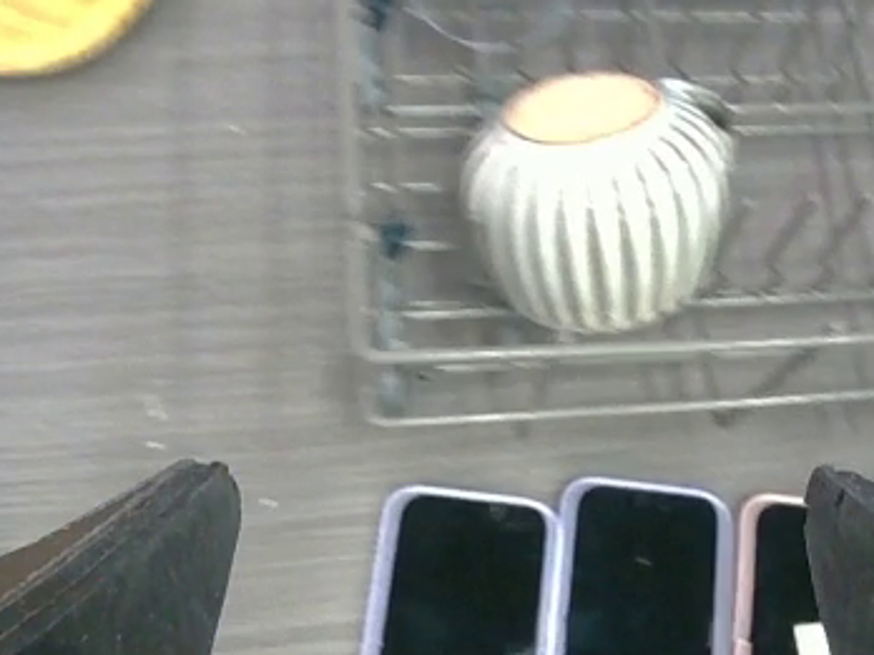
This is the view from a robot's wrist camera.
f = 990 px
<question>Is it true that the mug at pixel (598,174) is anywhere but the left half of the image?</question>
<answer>yes</answer>
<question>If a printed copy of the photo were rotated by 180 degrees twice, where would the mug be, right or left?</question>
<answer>right</answer>
